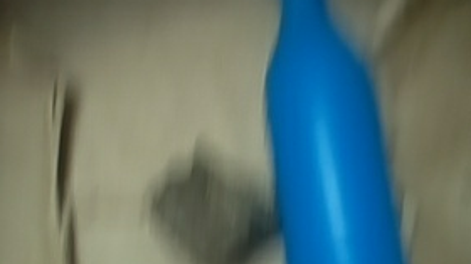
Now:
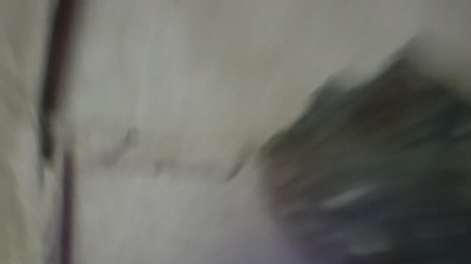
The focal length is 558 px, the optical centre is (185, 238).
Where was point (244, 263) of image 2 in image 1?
[152, 244]
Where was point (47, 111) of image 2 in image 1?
[59, 184]
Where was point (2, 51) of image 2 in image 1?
[37, 159]
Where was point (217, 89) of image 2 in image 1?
[134, 167]
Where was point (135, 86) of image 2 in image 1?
[97, 169]
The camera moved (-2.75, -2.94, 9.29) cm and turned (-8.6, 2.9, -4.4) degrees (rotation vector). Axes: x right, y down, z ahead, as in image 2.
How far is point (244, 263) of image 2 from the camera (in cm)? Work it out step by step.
Match in image 1: (152, 244)
Lens distortion: small
Without the rotation = (152, 244) rotated by (8.6, -2.9, 4.4) degrees = (126, 156)
Disparity in x = 126 - 244 = -118 px
Pixels from centre = 126 - 185 = -59 px
Depth = (focal length × move right - pixels from centre × move ahead) / disparity = (558 × (-2.75) - (-59) × 9.29) / (-118) = (-1534.5 - (-548.11)) / (-118) = -986.39 / (-118) = 8.4 cm
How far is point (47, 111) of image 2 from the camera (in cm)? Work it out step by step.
Match in image 1: (59, 184)
Lens distortion: small
Without the rotation = (59, 184) rotated by (8.6, -2.9, 4.4) degrees = (33, 85)
Disparity in y = 85 - 111 = -26 px
Pixels from centre = 85 - 238 = -153 px
Depth = (focal length × move down - pixels from centre × move ahead) / disparity = (558 × (-2.94) - (-153) × 9.29) / (-26) = (-1640.52 - (-1421.37)) / (-26) = -219.15 / (-26) = 8.4 cm
